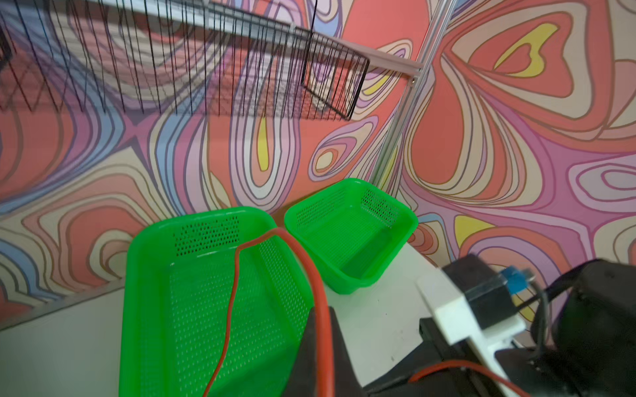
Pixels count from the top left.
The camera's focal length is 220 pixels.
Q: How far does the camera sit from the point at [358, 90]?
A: Roughly 13.0 inches.
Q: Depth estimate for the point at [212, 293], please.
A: About 17.9 inches from the camera.
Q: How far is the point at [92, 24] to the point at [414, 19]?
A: They're about 25.1 inches apart.
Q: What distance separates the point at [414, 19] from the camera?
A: Estimated at 22.2 inches.
